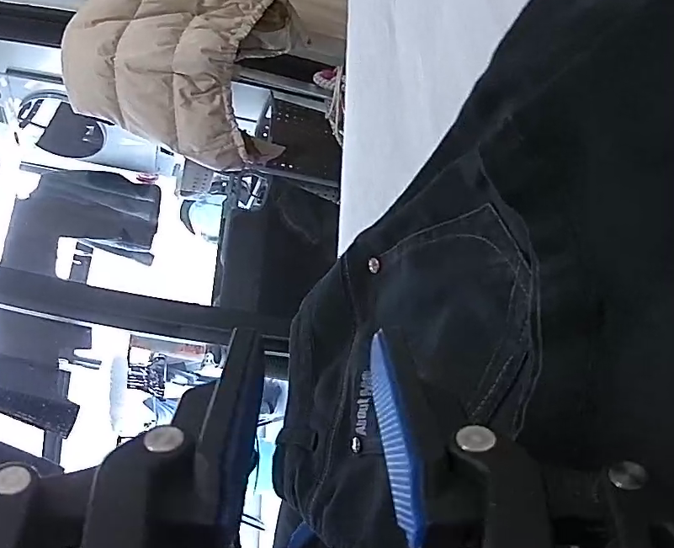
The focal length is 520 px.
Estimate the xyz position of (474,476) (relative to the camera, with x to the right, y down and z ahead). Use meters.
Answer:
(0.023, 0.035, 0.081)

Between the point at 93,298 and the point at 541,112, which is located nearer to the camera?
the point at 541,112

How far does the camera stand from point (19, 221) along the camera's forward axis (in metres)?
2.326

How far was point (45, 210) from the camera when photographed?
93.49 inches

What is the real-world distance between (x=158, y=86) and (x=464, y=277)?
1141 millimetres

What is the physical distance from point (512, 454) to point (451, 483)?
0.012 metres

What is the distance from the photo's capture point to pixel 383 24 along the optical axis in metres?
0.443

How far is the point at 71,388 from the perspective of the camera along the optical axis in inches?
91.10

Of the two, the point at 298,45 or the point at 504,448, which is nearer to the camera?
the point at 504,448

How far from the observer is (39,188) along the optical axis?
7.634 feet

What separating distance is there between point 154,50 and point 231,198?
564mm

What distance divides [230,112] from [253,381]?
123.2 centimetres

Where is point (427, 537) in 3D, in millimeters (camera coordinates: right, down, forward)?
(15, 43, 75)

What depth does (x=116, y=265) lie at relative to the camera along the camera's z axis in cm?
258.7

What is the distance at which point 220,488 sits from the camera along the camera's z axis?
0.260 feet

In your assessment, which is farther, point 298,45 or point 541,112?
point 298,45

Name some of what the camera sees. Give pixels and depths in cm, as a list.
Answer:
- beige jacket [176, 62]: 114.2 cm

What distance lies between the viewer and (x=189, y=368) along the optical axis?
2565 mm
